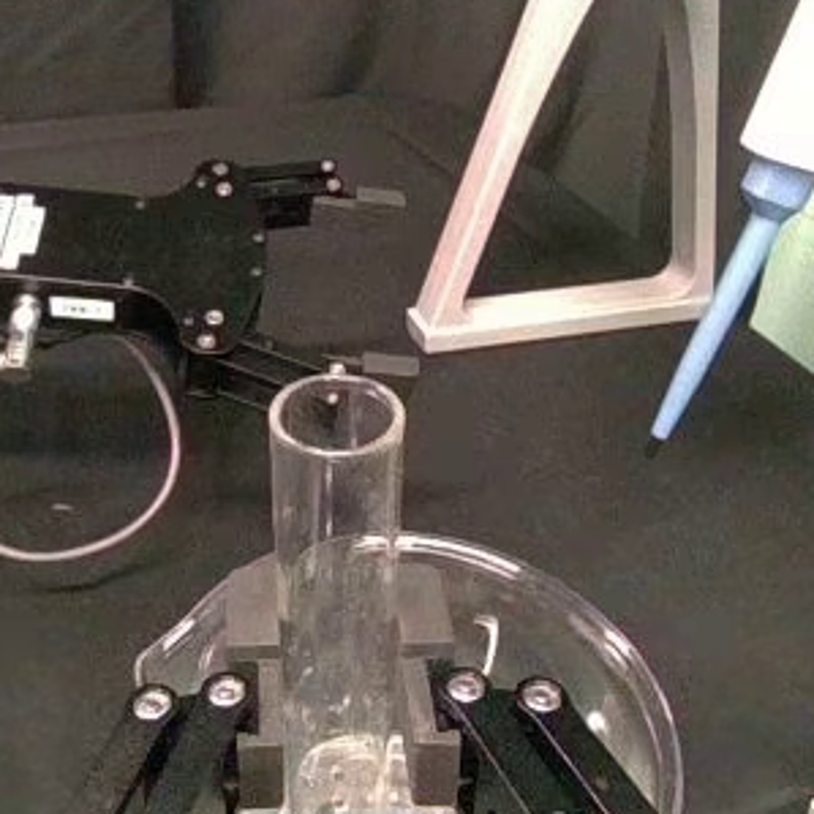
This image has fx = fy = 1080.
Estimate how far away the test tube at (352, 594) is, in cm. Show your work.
Actual size ≈ 1.5 cm
Edge pixels: (279, 594), (393, 594)
Apparent size = 393 - 279 = 114 px
Distance = focal length × actual size / apparent size = 1080 × 1.5 / 114 = 14.2 cm
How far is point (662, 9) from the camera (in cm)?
47.8
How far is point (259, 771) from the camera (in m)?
0.131
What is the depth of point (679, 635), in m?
0.372
